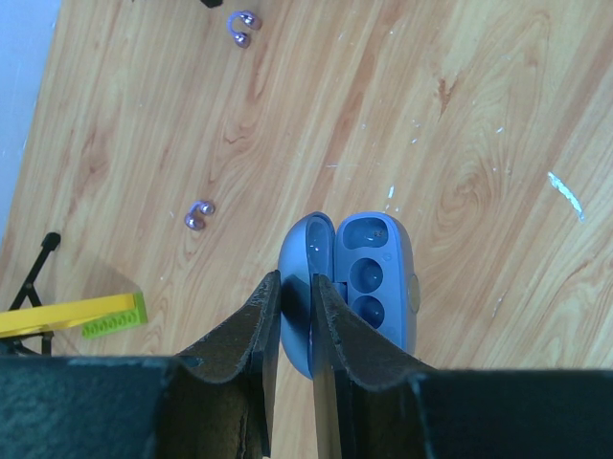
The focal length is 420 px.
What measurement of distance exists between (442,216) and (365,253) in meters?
0.148

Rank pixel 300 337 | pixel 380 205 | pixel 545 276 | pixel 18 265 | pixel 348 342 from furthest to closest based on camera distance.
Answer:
pixel 18 265 → pixel 380 205 → pixel 545 276 → pixel 300 337 → pixel 348 342

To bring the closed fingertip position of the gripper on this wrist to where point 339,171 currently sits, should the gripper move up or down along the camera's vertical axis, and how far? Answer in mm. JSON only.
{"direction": "up", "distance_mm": 63}

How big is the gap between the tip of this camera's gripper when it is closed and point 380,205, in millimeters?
164

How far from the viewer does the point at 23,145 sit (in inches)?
21.26

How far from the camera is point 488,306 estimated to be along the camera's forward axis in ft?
0.859

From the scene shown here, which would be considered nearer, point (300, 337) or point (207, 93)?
point (300, 337)

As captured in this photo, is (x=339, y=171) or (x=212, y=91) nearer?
(x=339, y=171)

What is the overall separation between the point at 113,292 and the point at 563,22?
453mm

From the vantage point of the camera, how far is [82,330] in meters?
0.447

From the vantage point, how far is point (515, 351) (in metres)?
0.253

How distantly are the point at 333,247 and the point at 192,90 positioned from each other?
303 millimetres

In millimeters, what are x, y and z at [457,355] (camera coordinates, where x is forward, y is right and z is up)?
(270, 98, -82)

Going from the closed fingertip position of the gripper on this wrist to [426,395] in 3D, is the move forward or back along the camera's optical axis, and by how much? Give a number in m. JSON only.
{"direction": "back", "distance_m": 0.116}

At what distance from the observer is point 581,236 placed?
23.9cm

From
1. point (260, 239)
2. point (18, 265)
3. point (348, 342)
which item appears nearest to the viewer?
point (348, 342)

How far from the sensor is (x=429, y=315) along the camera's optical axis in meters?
0.279

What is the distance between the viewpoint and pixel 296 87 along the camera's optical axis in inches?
13.27

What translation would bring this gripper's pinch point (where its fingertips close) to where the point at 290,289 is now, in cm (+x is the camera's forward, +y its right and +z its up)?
(-1.0, -0.2, -0.1)

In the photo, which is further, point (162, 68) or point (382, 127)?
point (162, 68)

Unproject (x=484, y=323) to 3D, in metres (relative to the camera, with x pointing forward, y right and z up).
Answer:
(0.263, 0.112, -0.060)

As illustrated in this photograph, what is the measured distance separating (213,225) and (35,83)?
0.354 m

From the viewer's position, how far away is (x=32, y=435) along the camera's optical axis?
3.0 cm

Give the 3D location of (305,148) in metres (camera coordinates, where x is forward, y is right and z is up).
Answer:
(0.332, -0.001, 0.065)

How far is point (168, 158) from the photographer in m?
0.407

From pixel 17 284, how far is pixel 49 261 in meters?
0.080

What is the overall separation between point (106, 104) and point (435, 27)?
1.169 ft
